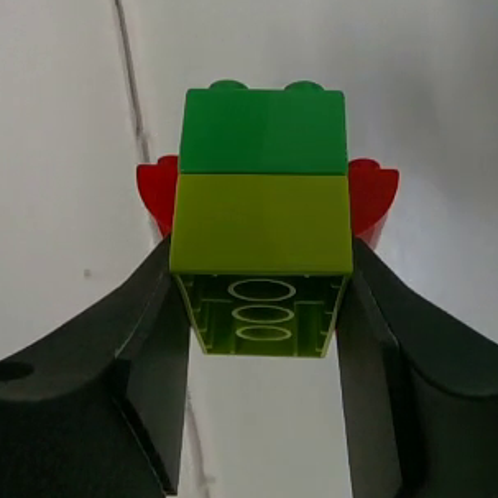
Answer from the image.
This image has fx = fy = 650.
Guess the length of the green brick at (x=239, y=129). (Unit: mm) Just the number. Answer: 31
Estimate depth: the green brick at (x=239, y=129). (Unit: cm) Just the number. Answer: 12.4
